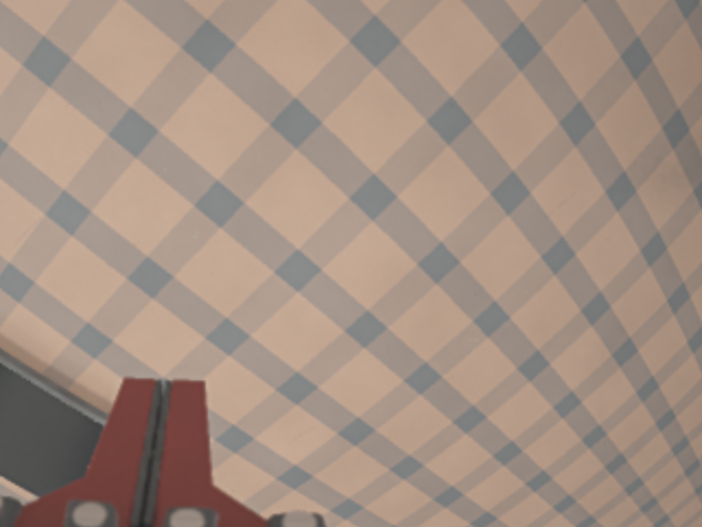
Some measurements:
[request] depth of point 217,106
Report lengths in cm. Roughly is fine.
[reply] 20 centimetres.
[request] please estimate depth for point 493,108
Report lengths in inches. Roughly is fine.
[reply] 9 inches.
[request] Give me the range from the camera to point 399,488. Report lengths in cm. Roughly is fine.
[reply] 30 centimetres.
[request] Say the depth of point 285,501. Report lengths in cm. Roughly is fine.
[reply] 29 centimetres.
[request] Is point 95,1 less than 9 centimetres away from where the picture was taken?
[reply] No.
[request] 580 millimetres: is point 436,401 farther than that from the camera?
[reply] No.
